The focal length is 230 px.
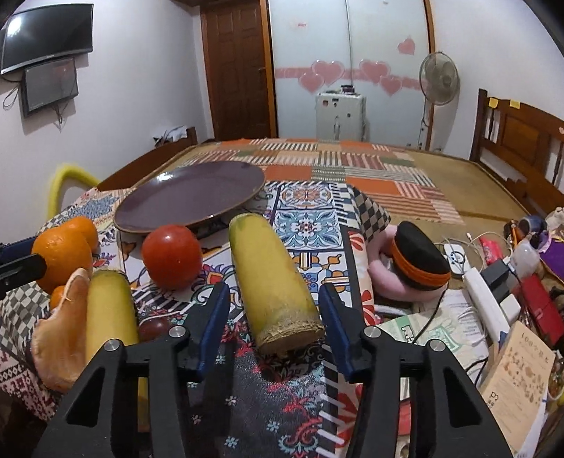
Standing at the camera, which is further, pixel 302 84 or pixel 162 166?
pixel 302 84

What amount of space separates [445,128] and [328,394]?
6.910 feet

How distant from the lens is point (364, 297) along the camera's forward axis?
0.473 ft

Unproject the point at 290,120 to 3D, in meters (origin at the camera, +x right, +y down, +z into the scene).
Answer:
(0.084, -1.010, 1.953)

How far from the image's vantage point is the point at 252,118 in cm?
251.5

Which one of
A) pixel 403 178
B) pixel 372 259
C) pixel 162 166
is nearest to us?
pixel 372 259

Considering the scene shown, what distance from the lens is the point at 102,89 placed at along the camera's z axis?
986 millimetres

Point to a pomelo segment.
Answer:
[63,320]

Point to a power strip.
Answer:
[488,306]

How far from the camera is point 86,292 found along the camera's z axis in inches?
4.44

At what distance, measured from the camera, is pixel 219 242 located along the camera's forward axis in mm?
204

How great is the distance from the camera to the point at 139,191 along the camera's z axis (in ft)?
0.909

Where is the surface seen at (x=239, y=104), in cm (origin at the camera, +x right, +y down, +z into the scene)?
(-49.5, -152.0, 243.3)

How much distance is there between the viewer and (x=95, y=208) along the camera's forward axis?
307mm

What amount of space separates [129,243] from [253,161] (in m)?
0.811

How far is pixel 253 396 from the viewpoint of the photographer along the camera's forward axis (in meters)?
0.094

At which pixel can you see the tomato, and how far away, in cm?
(171, 256), 13.9 cm

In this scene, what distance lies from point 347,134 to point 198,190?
1578 mm

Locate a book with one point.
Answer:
(518, 375)

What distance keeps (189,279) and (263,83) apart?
271.4 centimetres

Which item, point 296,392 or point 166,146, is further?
point 166,146
